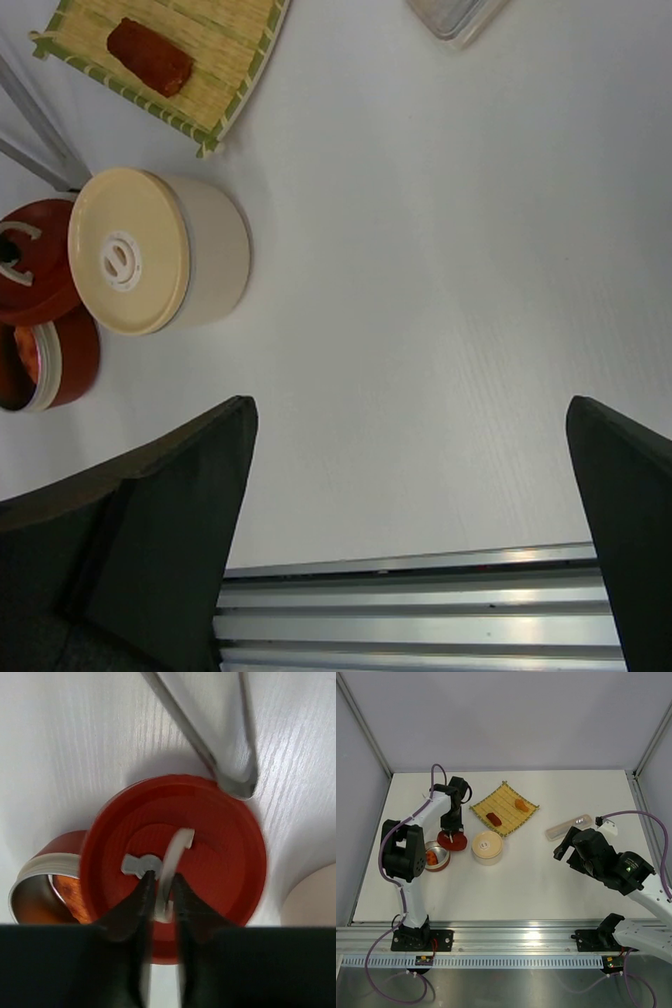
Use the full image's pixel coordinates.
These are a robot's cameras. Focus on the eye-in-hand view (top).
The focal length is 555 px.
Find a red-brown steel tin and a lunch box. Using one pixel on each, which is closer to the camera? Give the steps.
Red-brown steel tin: pixel (19, 369), depth ~ 50.4 cm
Lunch box: pixel (157, 249), depth ~ 36.5 cm
Depths: 36.5 < 50.4
Answer: lunch box
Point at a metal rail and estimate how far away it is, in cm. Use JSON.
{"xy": [411, 601], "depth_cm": 39.7}
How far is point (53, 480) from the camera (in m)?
0.57
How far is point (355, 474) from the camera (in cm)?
40.4
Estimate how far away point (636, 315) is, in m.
0.31
